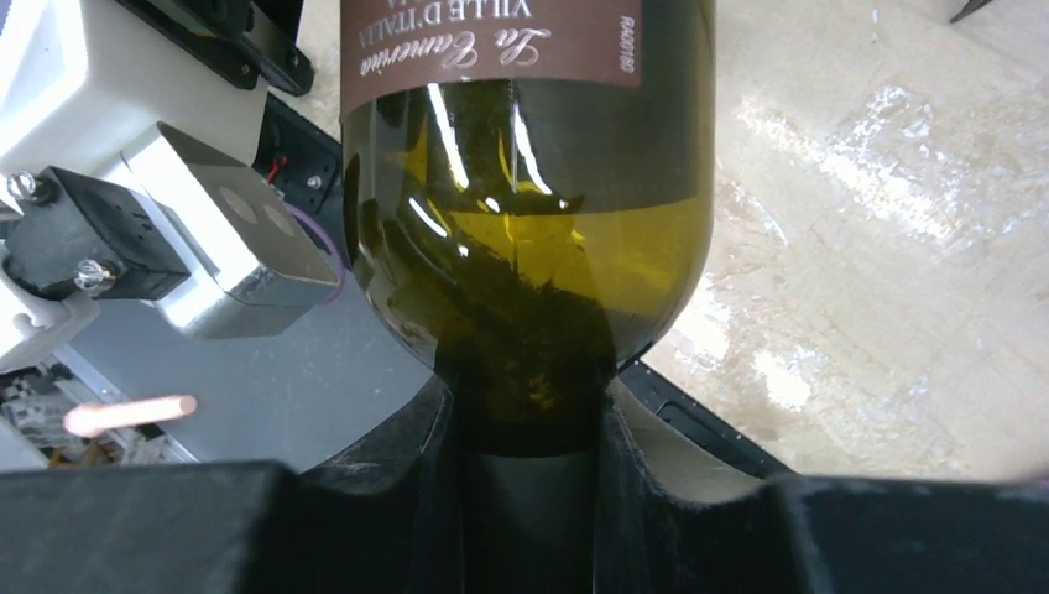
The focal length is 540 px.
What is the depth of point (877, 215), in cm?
41.4
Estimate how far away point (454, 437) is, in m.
0.107
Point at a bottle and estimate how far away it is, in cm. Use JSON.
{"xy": [530, 104], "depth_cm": 8.4}
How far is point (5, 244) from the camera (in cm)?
9.1
